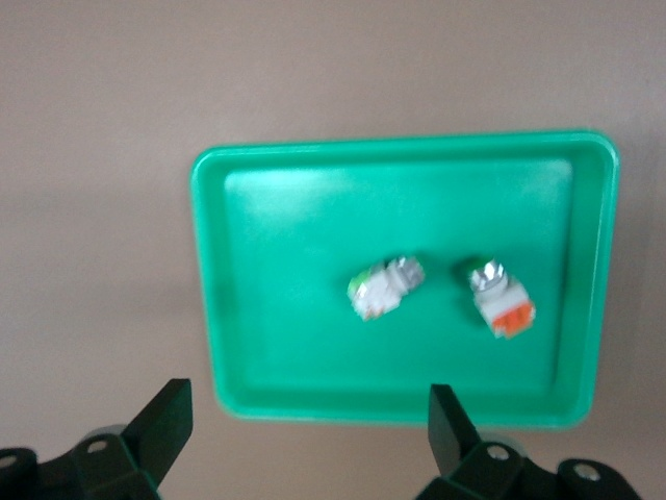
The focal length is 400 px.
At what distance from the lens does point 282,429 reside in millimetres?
411

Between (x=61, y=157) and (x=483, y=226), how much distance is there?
382 millimetres

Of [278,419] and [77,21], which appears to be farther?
[278,419]

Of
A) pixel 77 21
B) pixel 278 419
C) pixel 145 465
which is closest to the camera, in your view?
pixel 145 465

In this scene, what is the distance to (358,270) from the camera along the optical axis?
1.191 ft

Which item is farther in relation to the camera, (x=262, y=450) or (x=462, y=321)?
(x=262, y=450)

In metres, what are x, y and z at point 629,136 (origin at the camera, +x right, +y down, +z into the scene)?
(0.232, -0.093, 0.317)

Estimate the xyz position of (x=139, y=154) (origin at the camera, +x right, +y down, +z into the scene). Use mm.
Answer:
(-175, -89, 358)

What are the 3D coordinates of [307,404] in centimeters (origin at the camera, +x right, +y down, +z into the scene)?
(-2.8, 14.3, 38.4)

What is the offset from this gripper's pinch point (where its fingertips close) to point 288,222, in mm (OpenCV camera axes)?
(-32, -91, 194)

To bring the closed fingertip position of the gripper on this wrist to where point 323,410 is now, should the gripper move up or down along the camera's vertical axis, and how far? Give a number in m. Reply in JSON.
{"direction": "down", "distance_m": 0.085}

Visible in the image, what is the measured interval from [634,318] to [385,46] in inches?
12.40

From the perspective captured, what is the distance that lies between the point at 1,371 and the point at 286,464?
320 millimetres

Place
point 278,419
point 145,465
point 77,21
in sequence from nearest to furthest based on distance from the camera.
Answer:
point 145,465, point 77,21, point 278,419

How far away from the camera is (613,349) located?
0.359m

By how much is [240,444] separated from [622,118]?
0.459 meters

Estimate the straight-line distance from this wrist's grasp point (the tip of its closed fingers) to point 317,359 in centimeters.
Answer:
22.7

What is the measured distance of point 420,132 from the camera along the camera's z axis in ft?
1.085

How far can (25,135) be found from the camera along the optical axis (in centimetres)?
36.4

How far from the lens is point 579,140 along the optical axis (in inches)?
11.67

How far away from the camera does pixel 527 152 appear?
0.316 m

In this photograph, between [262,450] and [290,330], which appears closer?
[290,330]

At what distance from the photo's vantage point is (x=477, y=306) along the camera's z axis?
1.179 ft

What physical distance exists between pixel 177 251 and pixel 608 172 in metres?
0.366

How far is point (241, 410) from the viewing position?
38.4cm

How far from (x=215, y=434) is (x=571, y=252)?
38.6cm

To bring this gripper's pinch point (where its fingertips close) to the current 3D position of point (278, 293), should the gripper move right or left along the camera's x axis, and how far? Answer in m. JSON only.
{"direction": "left", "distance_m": 0.044}
